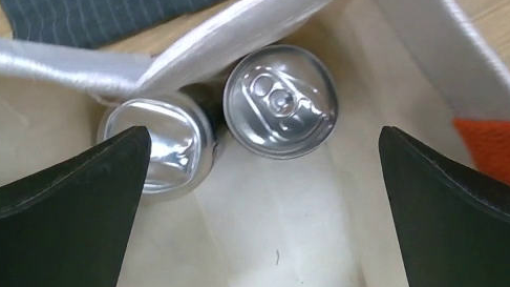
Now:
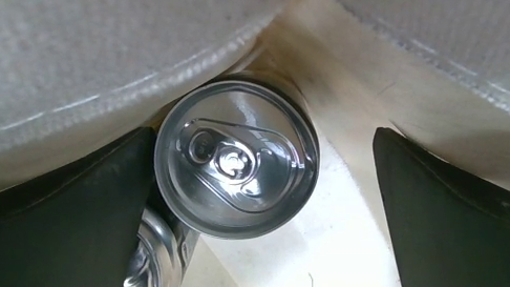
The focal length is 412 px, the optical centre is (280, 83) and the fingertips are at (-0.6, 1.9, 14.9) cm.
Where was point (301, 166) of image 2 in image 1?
[325, 117]
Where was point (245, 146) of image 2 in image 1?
[292, 93]
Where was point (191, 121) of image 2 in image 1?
[261, 67]
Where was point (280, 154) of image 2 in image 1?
[314, 104]
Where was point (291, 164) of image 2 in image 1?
[320, 114]
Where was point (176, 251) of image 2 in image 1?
[211, 150]
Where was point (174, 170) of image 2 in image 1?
[236, 95]
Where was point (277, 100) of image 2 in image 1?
[320, 66]
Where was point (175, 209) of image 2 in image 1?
[228, 120]
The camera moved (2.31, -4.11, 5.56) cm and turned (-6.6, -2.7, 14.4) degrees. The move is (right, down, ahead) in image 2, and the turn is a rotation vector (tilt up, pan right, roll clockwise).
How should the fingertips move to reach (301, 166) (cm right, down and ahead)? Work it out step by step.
In image 1: (325, 117)
Lens distortion: small
With the camera's turn undone = (325, 117) rotated by (6.6, 2.7, -14.4) degrees = (346, 55)
Disparity in y = 55 - 166 = -111 px
Pixels from centre = 55 - 83 = -28 px
Depth = (focal length * move down - pixels from centre * move ahead) / disparity = (412 * (-4.11) - (-28) * 5.56) / (-111) = (-1693.32 - (-155.68)) / (-111) = -1537.64 / (-111) = 13.9 cm
Right of the camera = (x - centre x) * depth / focal length = (301 - 280) * 13.9 / 412 = 0.7 cm
Down from the camera = (y - centre y) * depth / focal length = (166 - 83) * 13.9 / 412 = 2.8 cm
Offset = (right, down, depth) - fingertips = (0.7, 2.8, 13.9) - (-0.6, 1.9, 14.9) = (1.3, 0.9, -1.0) cm
Between the fingers? yes
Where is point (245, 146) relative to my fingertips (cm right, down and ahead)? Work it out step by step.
In image 1: (292, 93)
Lens distortion: small
With the camera's turn undone = (292, 93) rotated by (6.6, 2.7, -14.4) degrees = (308, 40)
Disparity in y = 40 - 146 = -106 px
Pixels from centre = 40 - 83 = -43 px
Depth = (focal length * move down - pixels from centre * move ahead) / disparity = (412 * (-4.11) - (-43) * 5.56) / (-106) = (-1693.32 - (-239.08)) / (-106) = -1454.24 / (-106) = 13.7 cm
Right of the camera = (x - centre x) * depth / focal length = (245 - 280) * 13.7 / 412 = -1.2 cm
Down from the camera = (y - centre y) * depth / focal length = (146 - 83) * 13.7 / 412 = 2.1 cm
Offset = (right, down, depth) - fingertips = (-1.2, 2.1, 13.7) - (-0.6, 1.9, 14.9) = (-0.6, 0.2, -1.2) cm
Between the fingers? yes
